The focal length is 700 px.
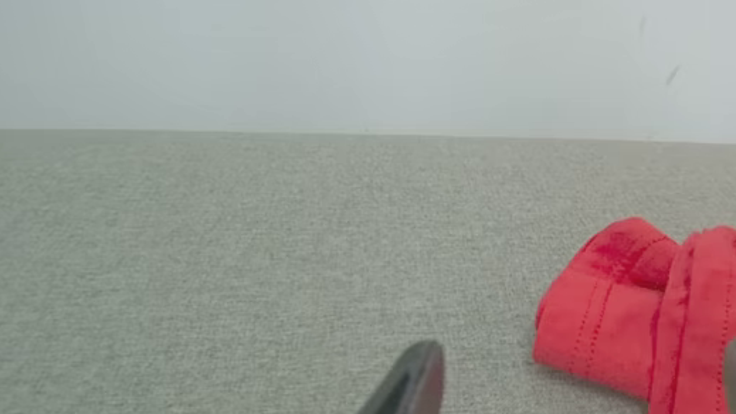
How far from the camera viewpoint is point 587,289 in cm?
21.0

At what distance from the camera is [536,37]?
0.535 metres

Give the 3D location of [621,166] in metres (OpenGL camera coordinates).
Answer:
(0.132, 0.025, -0.355)

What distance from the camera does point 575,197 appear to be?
31.6 cm

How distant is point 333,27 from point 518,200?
0.271m

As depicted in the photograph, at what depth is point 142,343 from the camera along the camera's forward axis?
0.234m

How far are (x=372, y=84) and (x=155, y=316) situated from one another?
13.47 inches

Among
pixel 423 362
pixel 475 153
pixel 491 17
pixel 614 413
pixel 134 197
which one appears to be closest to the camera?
pixel 423 362

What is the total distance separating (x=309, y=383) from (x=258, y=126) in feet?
1.248

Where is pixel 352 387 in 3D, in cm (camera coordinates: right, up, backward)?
(-0.5, -5.3, -20.8)

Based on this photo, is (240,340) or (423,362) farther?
(240,340)

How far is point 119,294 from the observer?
0.850ft

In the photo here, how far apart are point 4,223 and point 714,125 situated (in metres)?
0.496

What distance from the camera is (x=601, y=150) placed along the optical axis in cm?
37.6

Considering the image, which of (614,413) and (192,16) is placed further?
(192,16)

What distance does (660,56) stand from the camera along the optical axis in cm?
53.5

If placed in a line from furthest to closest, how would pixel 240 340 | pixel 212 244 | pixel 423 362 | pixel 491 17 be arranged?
pixel 491 17 → pixel 212 244 → pixel 240 340 → pixel 423 362

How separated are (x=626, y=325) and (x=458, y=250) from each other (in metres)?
0.089

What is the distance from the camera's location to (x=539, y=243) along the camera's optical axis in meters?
0.275

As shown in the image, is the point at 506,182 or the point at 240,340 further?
the point at 506,182

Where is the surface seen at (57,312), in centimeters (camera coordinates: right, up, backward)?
(-9.8, -3.6, -25.3)

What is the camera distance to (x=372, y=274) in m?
0.261

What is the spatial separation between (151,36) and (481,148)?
27.2cm
